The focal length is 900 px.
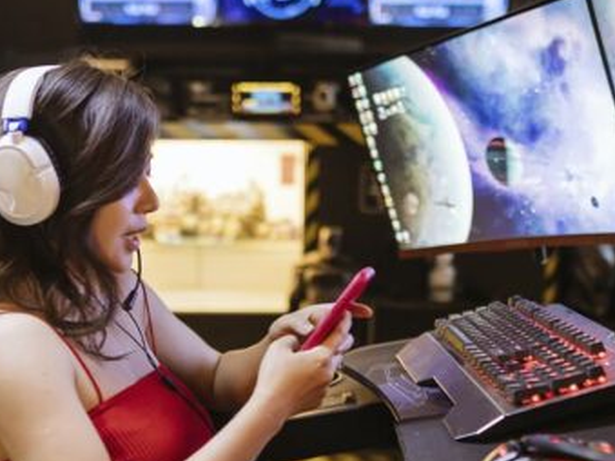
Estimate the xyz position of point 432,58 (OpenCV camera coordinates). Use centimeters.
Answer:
(24, -34, 183)

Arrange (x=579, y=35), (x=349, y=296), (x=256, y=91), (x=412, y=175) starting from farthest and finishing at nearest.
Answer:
(x=256, y=91)
(x=412, y=175)
(x=579, y=35)
(x=349, y=296)

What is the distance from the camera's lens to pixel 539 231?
70.2 inches

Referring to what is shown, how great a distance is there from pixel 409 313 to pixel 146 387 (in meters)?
2.35

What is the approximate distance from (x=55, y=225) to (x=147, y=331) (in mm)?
416

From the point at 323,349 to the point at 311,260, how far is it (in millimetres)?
2558

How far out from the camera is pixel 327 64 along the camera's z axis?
3.76m

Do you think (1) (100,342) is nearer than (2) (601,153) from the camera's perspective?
Yes

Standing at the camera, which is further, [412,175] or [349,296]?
[412,175]

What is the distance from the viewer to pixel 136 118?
1.17m

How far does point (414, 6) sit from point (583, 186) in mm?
2231

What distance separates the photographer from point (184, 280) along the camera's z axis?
393 centimetres

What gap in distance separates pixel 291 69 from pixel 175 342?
2344 mm

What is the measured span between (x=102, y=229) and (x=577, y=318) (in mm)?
757

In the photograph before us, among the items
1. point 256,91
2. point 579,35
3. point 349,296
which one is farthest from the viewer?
point 256,91

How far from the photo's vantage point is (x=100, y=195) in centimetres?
114

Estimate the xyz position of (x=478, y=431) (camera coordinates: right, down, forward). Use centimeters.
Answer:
(21, 25, 116)

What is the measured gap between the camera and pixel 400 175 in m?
2.00

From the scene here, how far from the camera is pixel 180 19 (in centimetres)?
363

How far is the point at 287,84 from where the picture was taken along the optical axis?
3.64m

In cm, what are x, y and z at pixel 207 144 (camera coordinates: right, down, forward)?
(-42, -36, 378)

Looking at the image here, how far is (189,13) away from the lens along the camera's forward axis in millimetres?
3640
